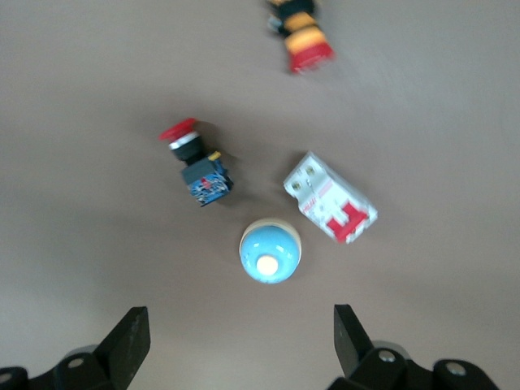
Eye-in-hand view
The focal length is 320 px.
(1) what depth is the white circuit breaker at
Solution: 0.246m
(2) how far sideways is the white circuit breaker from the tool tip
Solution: right: 0.073m
